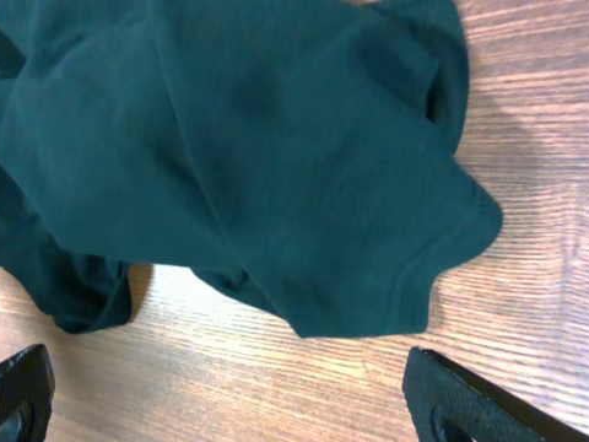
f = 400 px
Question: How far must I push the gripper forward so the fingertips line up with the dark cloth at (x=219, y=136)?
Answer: approximately 105 mm

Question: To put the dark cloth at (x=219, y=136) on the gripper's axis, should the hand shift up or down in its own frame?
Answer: up

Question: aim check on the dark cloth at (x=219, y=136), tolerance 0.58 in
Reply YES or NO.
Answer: NO

